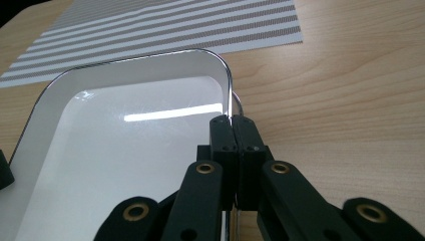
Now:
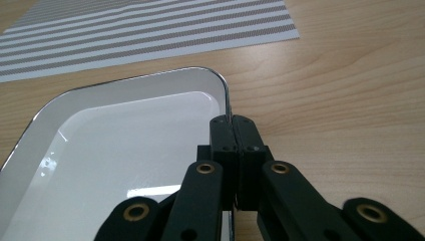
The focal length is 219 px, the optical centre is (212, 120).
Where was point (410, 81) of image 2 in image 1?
[413, 92]
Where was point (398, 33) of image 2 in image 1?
[412, 36]
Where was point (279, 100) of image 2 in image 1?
[271, 108]
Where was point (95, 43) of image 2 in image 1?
[112, 46]
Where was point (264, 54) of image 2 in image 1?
[264, 59]
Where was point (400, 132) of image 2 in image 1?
[390, 147]
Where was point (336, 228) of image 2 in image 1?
on the gripper
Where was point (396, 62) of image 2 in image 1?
[402, 70]
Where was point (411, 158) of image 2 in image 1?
[396, 176]
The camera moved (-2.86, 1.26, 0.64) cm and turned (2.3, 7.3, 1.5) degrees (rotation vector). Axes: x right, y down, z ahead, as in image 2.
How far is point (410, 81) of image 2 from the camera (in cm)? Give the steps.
Match in image 1: (413, 92)
Lens distortion: small
With the camera's turn undone = (413, 92) rotated by (-2.3, -7.3, -1.5) degrees = (365, 99)
Disparity in x = 365 - 410 = -45 px
Pixels from centre = 365 - 212 = 153 px
Depth = (focal length · move right - pixels from centre · move ahead) / disparity = (219 · (-2.86) - 153 · 0.64) / (-45) = (-626.34 - 97.92) / (-45) = -724.26 / (-45) = 16.1 cm
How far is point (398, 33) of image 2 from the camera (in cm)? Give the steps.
Match in image 1: (412, 36)
Lens distortion: small
With the camera's turn undone = (412, 36) rotated by (-2.3, -7.3, -1.5) degrees = (362, 49)
Disparity in x = 362 - 398 = -36 px
Pixels from centre = 362 - 212 = 150 px
Depth = (focal length · move right - pixels from centre · move ahead) / disparity = (219 · (-2.86) - 150 · 0.64) / (-36) = (-626.34 - 96) / (-36) = -722.34 / (-36) = 20.1 cm
